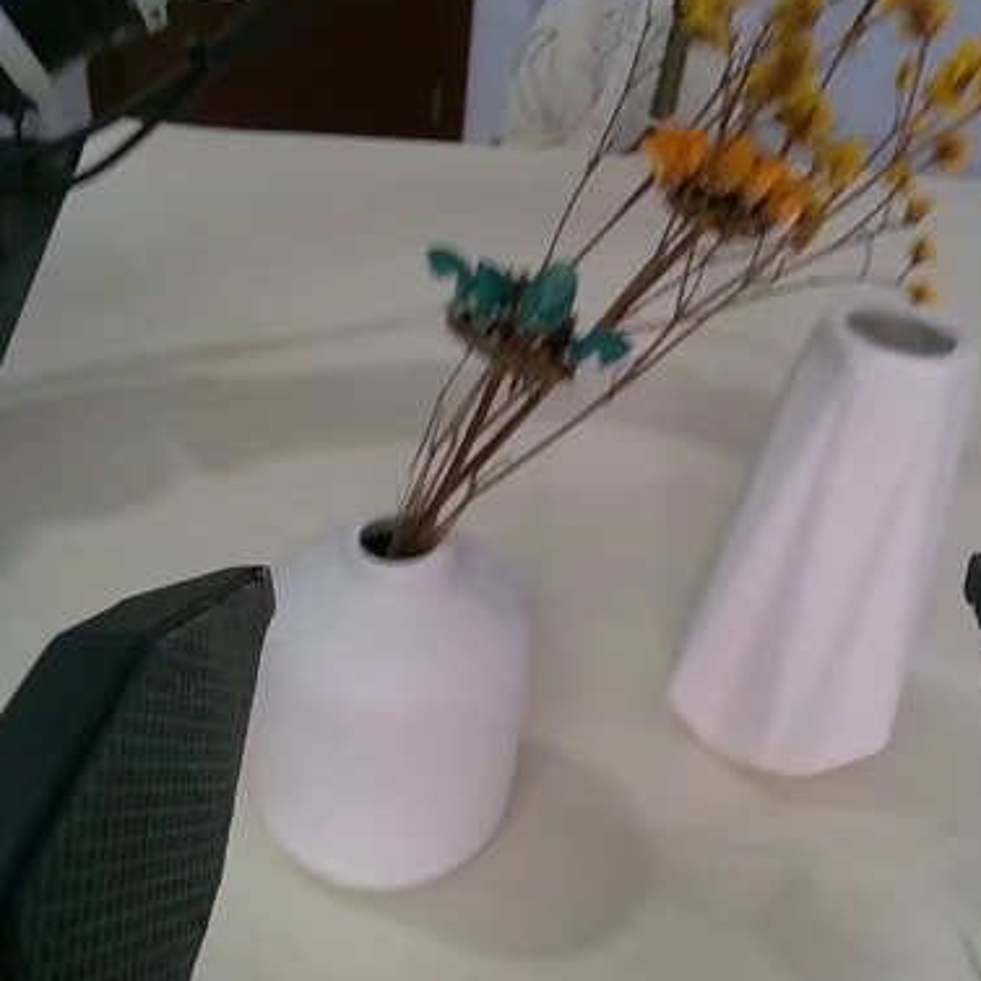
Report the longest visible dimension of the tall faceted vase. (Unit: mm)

Approximately 147 millimeters.

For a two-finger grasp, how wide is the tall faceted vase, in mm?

Approximately 57 millimeters.

